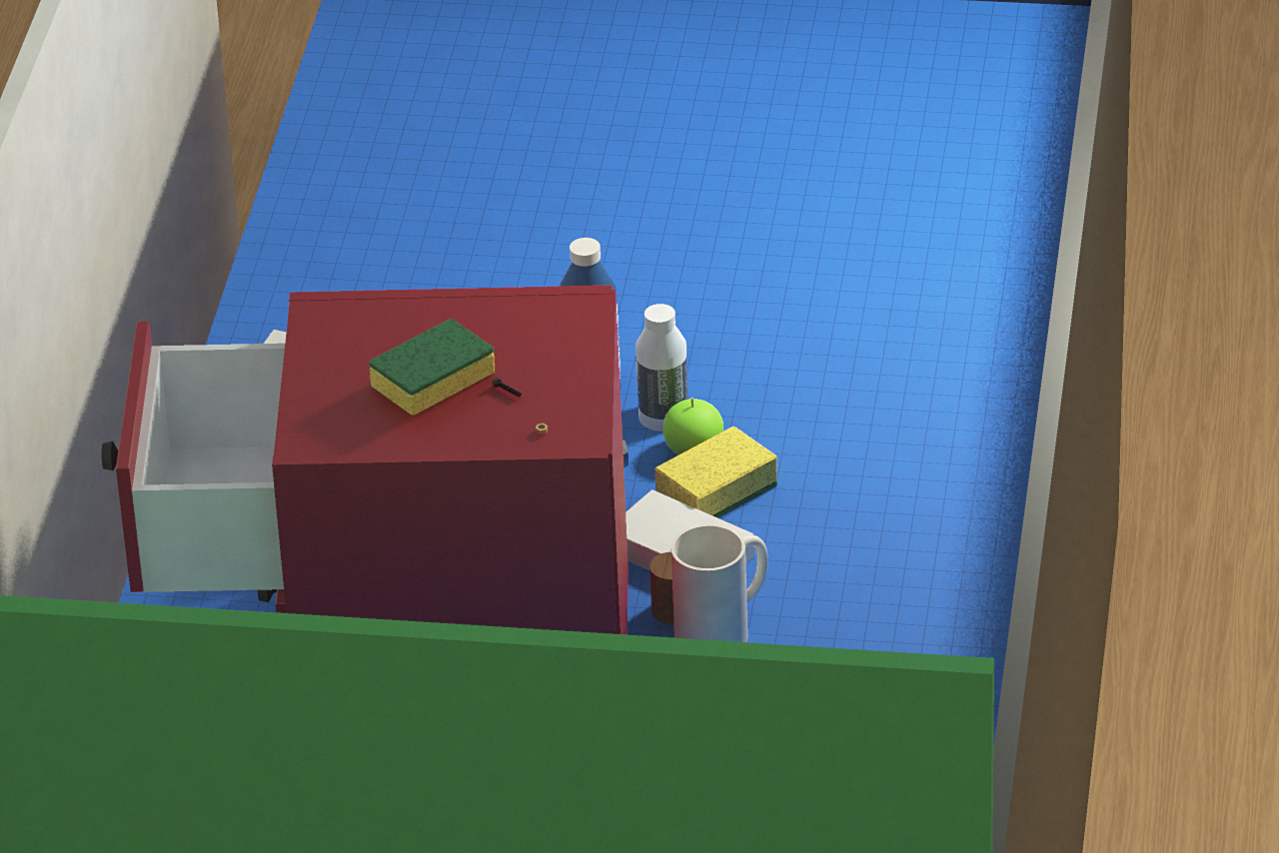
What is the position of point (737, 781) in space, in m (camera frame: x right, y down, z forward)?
(0.080, 0.289, 4.354)

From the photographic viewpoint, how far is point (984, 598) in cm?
511.3

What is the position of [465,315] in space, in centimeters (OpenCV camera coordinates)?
(-16.1, -10.3, 493.9)

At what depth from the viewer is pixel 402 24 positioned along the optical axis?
19.484 ft

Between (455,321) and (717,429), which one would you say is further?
(717,429)

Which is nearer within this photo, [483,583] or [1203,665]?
[483,583]

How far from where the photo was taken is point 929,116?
5.761 metres

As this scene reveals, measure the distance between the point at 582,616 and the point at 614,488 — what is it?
14.3cm

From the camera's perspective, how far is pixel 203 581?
4880 mm

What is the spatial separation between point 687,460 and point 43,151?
2.359 feet

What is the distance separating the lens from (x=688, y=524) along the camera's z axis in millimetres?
5173

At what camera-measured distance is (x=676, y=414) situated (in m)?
5.273

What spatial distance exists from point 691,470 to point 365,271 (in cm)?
52.5

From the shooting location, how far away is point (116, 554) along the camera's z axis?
5763 mm

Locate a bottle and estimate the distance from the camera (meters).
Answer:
(659, 367), 5.288 meters

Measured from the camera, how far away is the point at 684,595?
16.453 feet

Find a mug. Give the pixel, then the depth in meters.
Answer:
[713,582], 4.995 meters

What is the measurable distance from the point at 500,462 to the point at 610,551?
14.0cm

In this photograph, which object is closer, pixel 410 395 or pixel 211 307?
pixel 410 395
